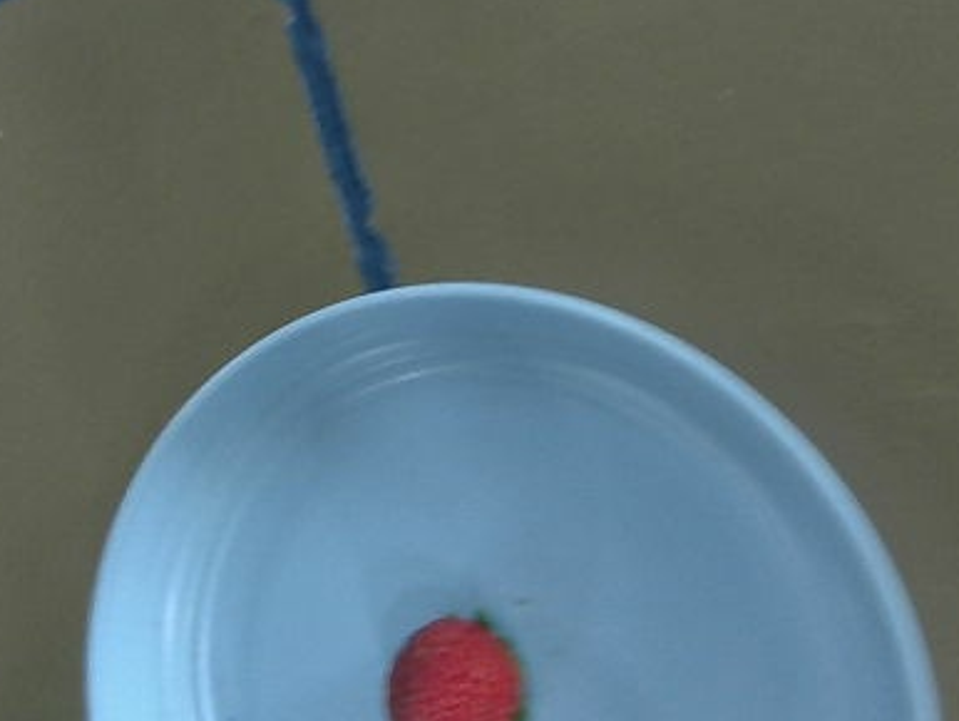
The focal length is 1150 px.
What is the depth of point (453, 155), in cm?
28.1
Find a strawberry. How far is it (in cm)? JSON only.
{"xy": [453, 675], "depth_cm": 25.9}
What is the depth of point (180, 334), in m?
0.307
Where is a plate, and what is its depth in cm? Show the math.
Location: (520, 456)
Endpoints: (100, 571), (893, 571)
Span in the image = 893 − 100 = 793 px
Real span ≈ 18.4 cm
Depth = focal length × real span ÷ span in the image = 1150 × 18.4 ÷ 793 = 26.7 cm
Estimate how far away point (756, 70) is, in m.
0.257
